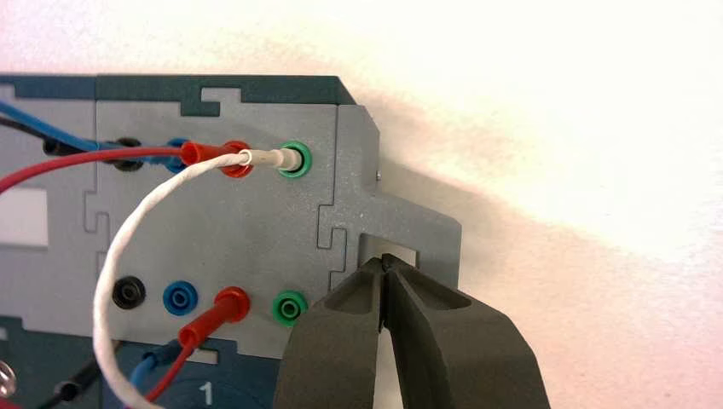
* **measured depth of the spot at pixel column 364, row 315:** 0.084 meters
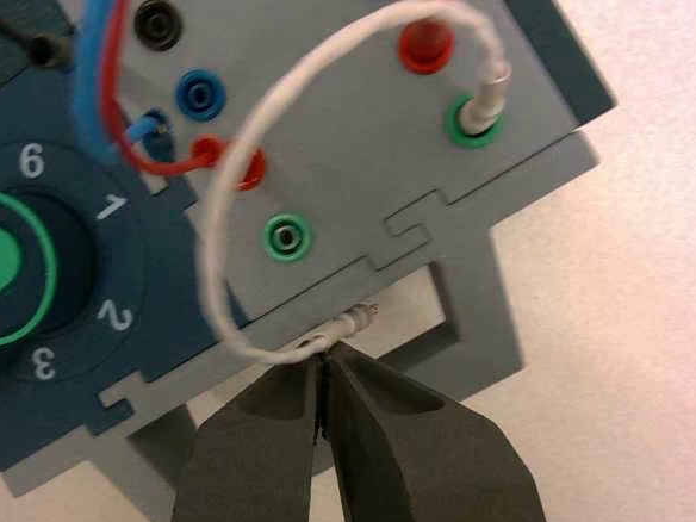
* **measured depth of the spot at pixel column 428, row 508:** 0.071 meters
